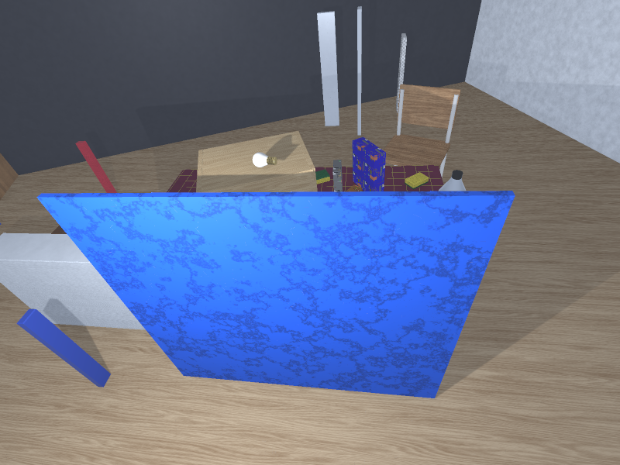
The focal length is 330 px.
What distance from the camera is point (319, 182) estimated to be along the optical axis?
61.93 inches

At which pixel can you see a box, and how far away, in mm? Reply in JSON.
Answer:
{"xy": [368, 165], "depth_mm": 1379}

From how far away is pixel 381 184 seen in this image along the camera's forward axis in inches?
55.99

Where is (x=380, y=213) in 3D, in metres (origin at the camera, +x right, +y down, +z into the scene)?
(0.188, -0.051, 0.889)

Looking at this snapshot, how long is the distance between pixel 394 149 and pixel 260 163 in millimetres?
1712

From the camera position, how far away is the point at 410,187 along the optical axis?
148.4 centimetres

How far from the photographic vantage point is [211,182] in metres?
1.064

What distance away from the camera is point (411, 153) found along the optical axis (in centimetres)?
245.8

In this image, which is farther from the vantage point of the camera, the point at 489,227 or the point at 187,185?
the point at 187,185

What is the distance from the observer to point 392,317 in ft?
3.980

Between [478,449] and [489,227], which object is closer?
[489,227]

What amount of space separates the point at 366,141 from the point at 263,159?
0.534 m

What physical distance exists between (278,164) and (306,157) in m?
0.097

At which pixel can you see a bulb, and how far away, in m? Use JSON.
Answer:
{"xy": [263, 160], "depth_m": 1.068}

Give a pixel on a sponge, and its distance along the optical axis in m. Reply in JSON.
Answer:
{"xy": [416, 180], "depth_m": 1.472}

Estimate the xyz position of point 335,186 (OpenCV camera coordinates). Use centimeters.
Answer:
(10.5, -19.3, 139.1)

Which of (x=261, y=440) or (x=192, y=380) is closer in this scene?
(x=261, y=440)

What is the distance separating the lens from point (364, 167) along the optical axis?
141.3 cm

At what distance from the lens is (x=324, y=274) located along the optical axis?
1.095 m

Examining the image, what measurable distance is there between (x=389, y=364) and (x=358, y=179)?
0.835 metres
